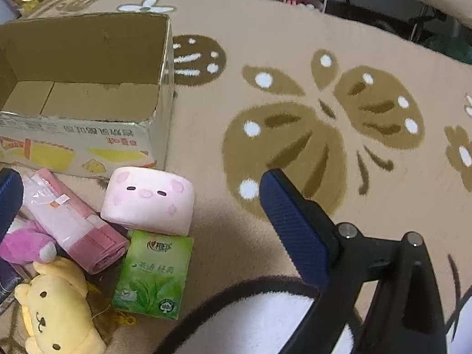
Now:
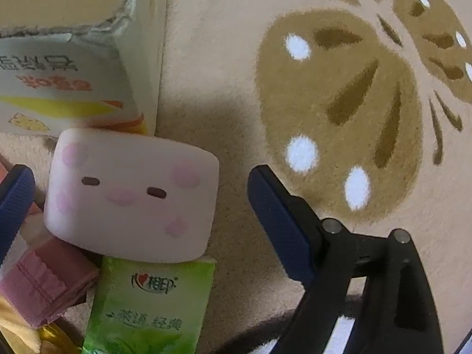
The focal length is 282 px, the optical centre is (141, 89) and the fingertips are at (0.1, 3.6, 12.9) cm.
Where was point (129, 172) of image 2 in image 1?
[150, 184]
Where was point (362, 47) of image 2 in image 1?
[300, 124]
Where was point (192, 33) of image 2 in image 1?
[186, 124]
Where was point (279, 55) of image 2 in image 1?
[238, 134]
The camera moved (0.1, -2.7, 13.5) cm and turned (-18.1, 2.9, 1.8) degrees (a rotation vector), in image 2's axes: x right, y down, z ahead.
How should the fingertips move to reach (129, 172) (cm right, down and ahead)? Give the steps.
Match in image 1: (150, 184)
Lens distortion: small
With the camera's turn undone = (150, 184) rotated by (18.1, -2.9, -1.8) degrees = (137, 91)
Disparity in y = 91 - 172 = -81 px
Pixels from centre = 91 - 89 = 2 px
Depth = (focal length × move down - pixels from centre × move ahead) / disparity = (282 × (-2.7) - 2 × 13.5) / (-81) = (-761.4 - 27) / (-81) = -788.4 / (-81) = 9.7 cm
Right of the camera = (x - centre x) × depth / focal length = (129 - 141) × 9.7 / 282 = -0.4 cm
Down from the camera = (y - centre y) × depth / focal length = (172 - 89) × 9.7 / 282 = 2.9 cm
Offset = (right, down, depth) - fingertips = (-0.4, 2.9, 9.7) - (0.1, 3.6, 12.9) = (-0.5, -0.7, -3.2) cm
Is that point where the fingertips would close? maybe
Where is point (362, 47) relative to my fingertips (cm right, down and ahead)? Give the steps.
Match in image 1: (300, 124)
Lens distortion: too large to triangulate
Estimated depth ≈ 17.0 cm
Right of the camera ≈ 17.4 cm
Down from the camera ≈ -3.3 cm
Offset = (right, down, depth) - fingertips = (17.4, -3.3, 17.0) - (0.1, 3.6, 12.9) = (17.3, -6.9, 4.1) cm
Is that point where the fingertips would close? no
